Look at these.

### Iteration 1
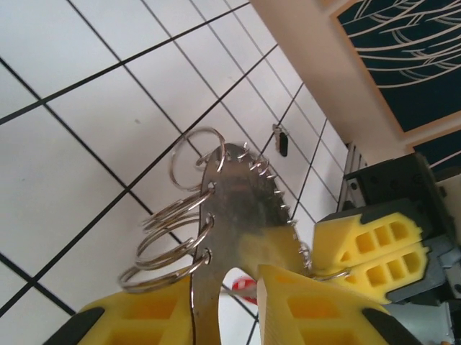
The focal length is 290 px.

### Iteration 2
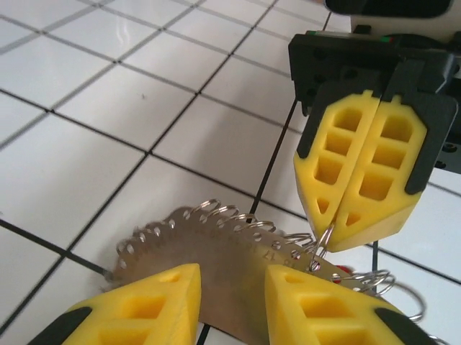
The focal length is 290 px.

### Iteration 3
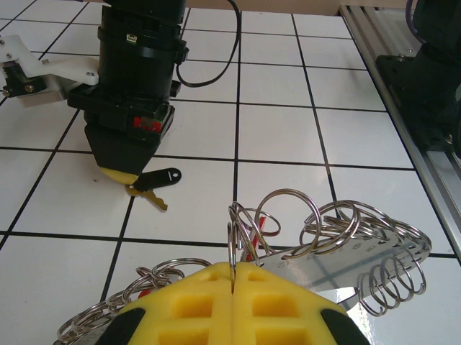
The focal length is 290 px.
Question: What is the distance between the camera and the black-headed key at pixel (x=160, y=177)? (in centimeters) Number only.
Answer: 29.0

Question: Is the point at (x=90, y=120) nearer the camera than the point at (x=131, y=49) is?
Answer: Nope.

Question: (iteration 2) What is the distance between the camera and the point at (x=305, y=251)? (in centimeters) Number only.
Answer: 12.2

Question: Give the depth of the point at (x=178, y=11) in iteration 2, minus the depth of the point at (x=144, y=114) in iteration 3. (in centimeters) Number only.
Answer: 22.0

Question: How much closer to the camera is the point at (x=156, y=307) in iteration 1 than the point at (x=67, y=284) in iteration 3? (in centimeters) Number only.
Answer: 15.3

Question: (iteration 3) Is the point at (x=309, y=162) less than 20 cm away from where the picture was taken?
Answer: Nope.

